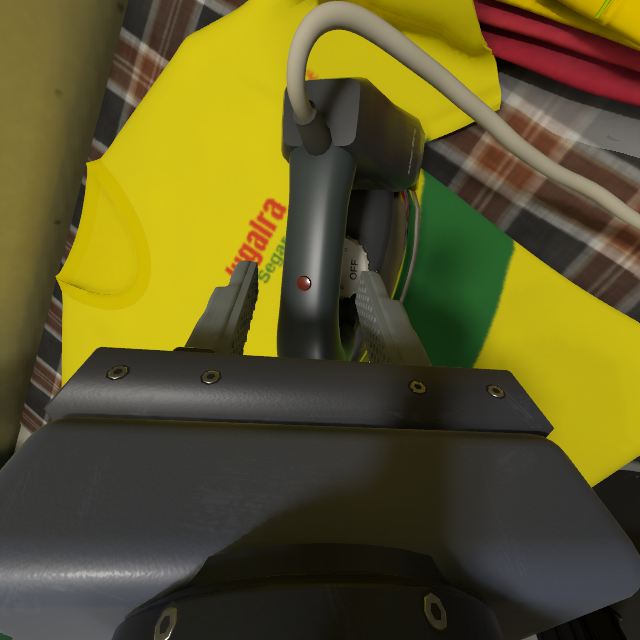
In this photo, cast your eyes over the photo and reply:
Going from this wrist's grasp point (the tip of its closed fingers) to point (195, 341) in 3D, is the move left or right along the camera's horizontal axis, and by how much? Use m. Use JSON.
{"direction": "left", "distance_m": 0.035}

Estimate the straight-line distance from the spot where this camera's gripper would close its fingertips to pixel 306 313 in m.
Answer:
0.020

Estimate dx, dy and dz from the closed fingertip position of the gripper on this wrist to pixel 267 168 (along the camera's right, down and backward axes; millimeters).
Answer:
(-41, -116, -106)

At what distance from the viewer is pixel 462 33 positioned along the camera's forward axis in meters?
0.188

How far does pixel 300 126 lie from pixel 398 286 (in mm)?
139

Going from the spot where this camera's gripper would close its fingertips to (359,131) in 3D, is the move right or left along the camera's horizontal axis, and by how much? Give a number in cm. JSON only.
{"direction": "right", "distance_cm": 2.4}

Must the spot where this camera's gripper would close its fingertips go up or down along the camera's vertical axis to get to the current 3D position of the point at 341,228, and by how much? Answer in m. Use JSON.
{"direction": "up", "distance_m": 0.025}

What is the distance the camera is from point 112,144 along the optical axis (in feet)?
1.025

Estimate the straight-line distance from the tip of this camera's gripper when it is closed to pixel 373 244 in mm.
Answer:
72

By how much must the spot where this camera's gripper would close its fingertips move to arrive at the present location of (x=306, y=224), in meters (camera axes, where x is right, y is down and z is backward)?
(0.000, -0.026, 0.017)

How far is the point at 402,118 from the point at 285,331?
13.9cm

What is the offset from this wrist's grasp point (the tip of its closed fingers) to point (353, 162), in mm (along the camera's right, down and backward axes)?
(22, -55, 19)

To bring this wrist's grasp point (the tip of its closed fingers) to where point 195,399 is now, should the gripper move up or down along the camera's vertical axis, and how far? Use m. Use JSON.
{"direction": "down", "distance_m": 0.038}

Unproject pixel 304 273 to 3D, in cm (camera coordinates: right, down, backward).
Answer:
(-0.8, -2.3, -14.9)

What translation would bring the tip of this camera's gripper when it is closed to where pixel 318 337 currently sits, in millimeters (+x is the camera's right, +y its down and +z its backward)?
(5, 30, 7)

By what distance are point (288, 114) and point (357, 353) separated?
0.168 m

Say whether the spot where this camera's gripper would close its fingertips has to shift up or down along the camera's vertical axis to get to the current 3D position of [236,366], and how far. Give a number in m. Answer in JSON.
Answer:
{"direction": "down", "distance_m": 0.032}

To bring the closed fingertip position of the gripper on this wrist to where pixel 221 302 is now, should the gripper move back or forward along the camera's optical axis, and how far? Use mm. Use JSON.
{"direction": "back", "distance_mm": 44}

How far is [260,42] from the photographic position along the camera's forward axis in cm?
24.6

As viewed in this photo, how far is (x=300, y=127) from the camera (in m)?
0.123
